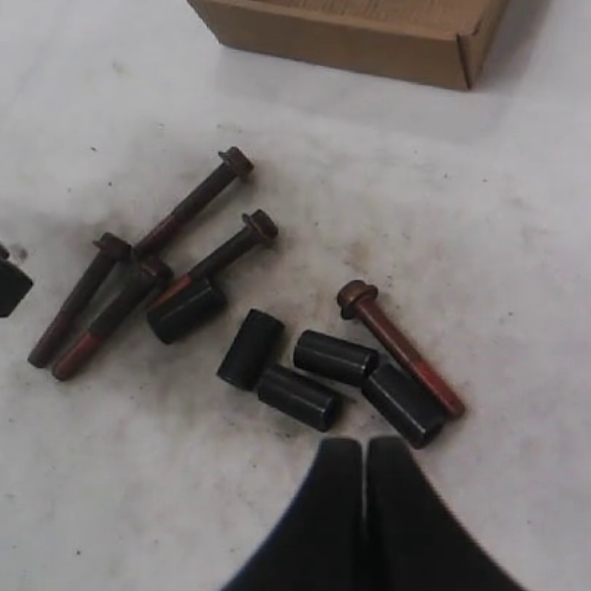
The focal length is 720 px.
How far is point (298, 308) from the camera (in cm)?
33.6
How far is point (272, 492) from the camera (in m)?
0.307
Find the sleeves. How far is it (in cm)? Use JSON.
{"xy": [296, 374], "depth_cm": 31.3}
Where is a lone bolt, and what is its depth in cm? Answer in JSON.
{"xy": [399, 343], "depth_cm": 30.6}
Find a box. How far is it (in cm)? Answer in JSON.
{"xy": [333, 37], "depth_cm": 35.5}
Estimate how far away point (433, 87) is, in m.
0.362
